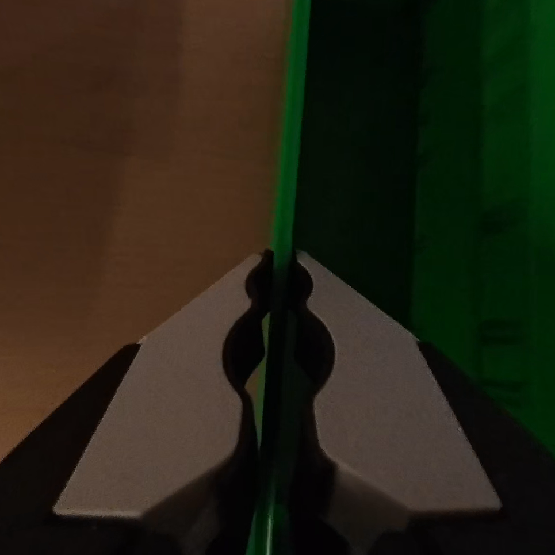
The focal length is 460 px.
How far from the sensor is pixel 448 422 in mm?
76

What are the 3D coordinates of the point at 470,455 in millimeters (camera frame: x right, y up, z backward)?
(30, -28, -70)

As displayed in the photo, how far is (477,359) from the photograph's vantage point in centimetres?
19.1

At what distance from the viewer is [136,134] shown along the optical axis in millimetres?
235

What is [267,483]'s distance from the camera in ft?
0.404

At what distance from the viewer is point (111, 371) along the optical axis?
0.290 feet

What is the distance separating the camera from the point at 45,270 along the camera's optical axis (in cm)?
21.5

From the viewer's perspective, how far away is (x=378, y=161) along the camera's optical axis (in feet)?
0.808

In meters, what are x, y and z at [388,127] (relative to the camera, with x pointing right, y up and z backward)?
(0.060, 0.080, -0.251)

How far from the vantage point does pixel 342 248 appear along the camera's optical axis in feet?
0.773

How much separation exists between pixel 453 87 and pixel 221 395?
20.9 cm

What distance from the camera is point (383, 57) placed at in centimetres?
25.7

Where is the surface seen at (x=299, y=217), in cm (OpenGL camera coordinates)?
(1.2, 2.9, -23.1)
